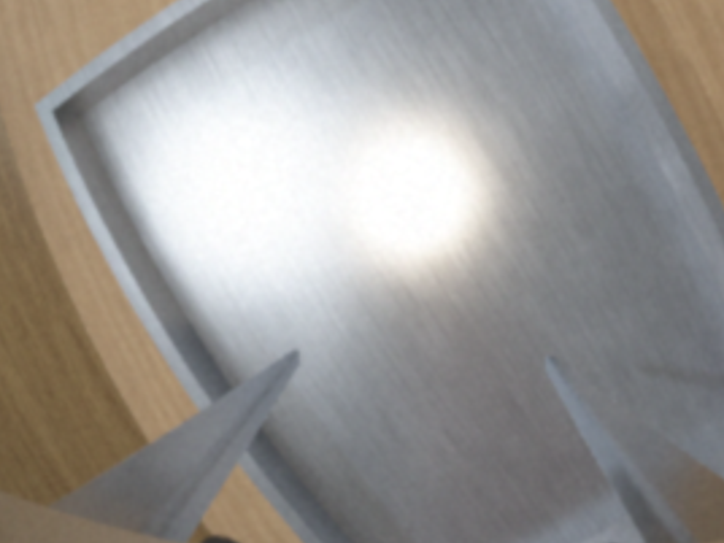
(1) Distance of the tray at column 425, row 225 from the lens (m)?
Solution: 0.23 m
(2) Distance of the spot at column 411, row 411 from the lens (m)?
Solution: 0.25 m
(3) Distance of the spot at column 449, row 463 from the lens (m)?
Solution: 0.25 m
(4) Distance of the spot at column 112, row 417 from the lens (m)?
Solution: 1.15 m
